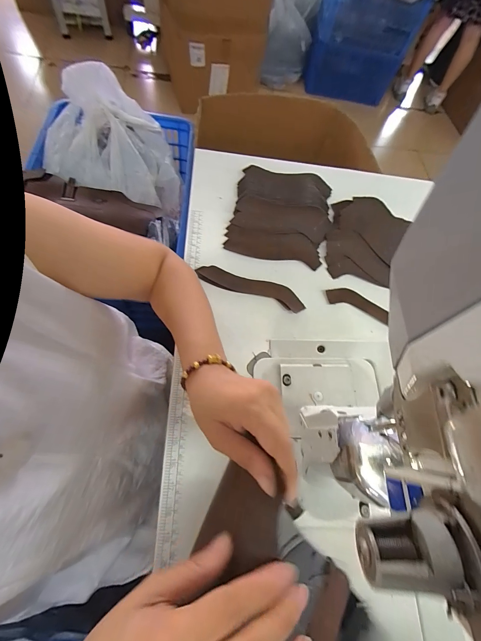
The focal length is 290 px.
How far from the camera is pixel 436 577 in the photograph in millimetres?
82

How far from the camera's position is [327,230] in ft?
1.710

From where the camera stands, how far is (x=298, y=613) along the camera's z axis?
0.553ft

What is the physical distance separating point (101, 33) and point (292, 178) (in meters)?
2.143

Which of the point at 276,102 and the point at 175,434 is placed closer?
the point at 175,434

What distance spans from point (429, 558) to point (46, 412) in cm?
28.4

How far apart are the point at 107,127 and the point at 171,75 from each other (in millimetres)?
1433

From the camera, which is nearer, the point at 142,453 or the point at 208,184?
the point at 142,453

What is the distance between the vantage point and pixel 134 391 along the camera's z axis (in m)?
0.400

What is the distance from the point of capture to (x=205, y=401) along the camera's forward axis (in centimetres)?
22.6

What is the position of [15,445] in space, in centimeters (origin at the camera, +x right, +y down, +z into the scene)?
(-18.0, 10.0, 23.1)

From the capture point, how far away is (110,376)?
339 mm

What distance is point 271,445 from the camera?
0.194 metres

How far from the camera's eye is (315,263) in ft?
1.700

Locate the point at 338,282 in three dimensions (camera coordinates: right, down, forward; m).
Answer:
(0.171, -0.067, 0.506)

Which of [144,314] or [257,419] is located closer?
[257,419]

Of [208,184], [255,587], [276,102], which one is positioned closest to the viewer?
[255,587]

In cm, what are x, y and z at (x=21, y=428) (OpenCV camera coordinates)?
(-17.8, 8.8, 23.5)

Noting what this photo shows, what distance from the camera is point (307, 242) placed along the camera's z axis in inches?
20.46

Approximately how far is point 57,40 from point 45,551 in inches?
104.48

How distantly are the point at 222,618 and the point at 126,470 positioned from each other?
29.1 centimetres

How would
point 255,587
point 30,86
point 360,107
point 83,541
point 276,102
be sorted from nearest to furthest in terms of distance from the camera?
point 255,587
point 83,541
point 276,102
point 30,86
point 360,107

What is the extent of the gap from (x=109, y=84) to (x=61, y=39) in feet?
5.591
